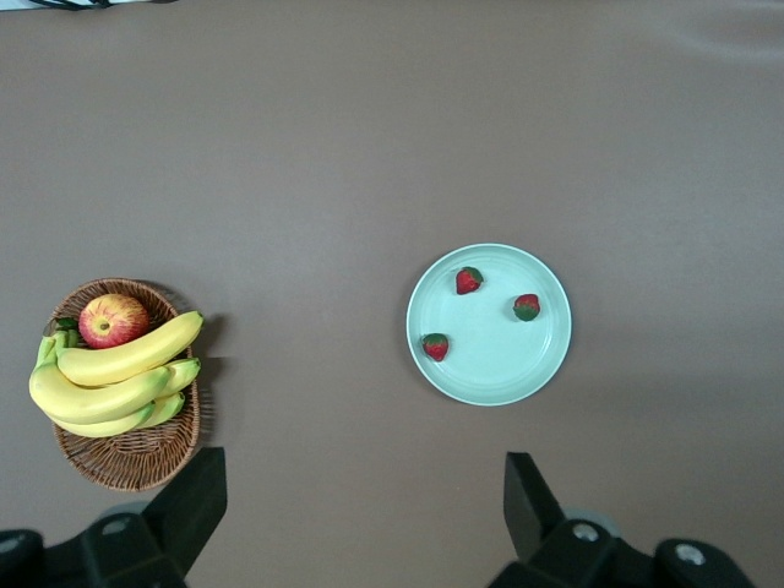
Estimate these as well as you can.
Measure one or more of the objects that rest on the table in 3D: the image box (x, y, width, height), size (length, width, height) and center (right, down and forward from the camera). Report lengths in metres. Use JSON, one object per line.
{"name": "turquoise plate", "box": [407, 244, 164, 163], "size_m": [0.194, 0.193, 0.019], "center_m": [0.118, 0.038, 0.592]}

